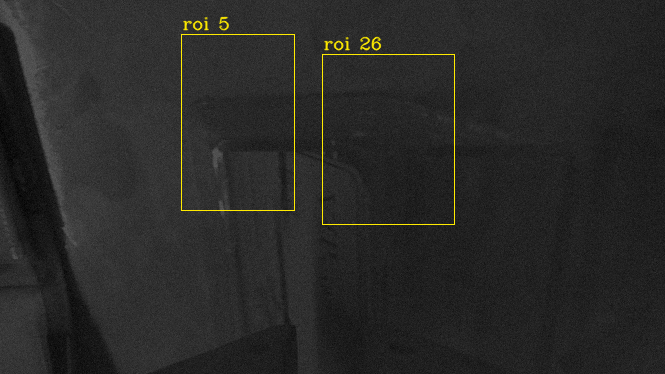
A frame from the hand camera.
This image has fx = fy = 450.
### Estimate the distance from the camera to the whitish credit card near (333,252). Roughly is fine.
100 mm.

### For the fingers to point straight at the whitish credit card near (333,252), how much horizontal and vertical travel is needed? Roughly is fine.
Right by 1 mm; up by 14 mm.

